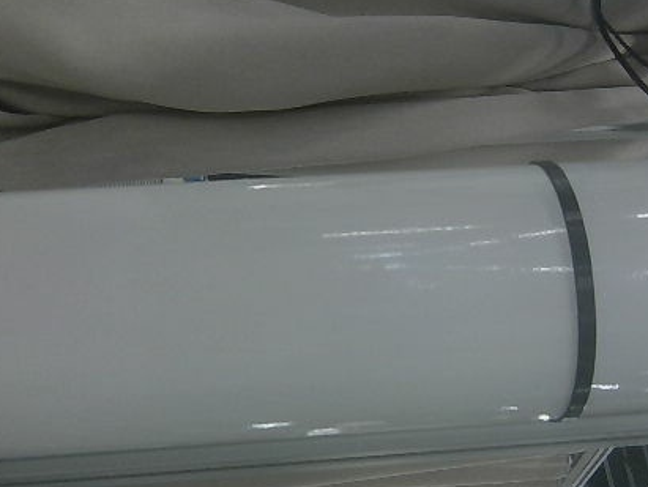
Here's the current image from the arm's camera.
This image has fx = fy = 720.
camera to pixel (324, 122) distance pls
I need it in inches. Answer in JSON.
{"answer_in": 26.4}
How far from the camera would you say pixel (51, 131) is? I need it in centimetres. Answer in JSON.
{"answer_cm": 65.4}
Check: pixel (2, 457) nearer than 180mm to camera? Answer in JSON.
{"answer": false}
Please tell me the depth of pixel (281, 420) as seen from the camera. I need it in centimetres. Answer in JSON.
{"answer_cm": 30.8}
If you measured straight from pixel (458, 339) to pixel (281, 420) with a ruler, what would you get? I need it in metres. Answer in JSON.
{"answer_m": 0.083}
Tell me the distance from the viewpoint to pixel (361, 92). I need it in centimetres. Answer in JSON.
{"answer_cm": 66.2}
